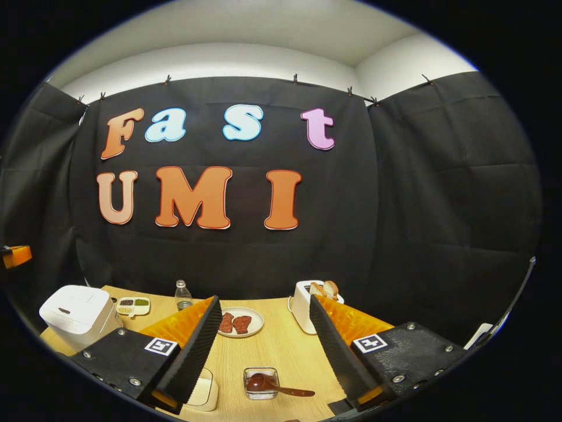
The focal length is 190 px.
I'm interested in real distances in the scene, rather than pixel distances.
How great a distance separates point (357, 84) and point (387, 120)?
566mm

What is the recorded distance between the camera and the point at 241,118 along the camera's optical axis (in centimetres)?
80.7

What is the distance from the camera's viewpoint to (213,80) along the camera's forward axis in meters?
0.761

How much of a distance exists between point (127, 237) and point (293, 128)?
1.062 m

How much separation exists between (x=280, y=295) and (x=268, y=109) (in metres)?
1.096

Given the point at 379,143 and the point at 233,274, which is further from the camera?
the point at 379,143

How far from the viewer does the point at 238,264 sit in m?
0.836

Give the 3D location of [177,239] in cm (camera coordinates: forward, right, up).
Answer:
(76.9, -48.1, -15.0)

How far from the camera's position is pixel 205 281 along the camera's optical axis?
2.633ft

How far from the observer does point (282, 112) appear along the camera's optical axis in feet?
2.803

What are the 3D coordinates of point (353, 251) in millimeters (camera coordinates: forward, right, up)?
(926, 392, -241)

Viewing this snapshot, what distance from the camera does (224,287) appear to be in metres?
0.824

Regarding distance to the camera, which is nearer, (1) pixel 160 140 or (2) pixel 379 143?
(1) pixel 160 140

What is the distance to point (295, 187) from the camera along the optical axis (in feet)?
2.902

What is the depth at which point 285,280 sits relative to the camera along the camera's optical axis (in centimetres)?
89.5

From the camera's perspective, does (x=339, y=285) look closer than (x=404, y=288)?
No

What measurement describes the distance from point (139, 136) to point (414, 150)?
1.408 meters

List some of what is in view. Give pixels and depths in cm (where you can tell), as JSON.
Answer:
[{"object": "rice cooker", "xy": [77, 314]}, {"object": "worktop", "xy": [273, 346], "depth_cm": 44.8}]
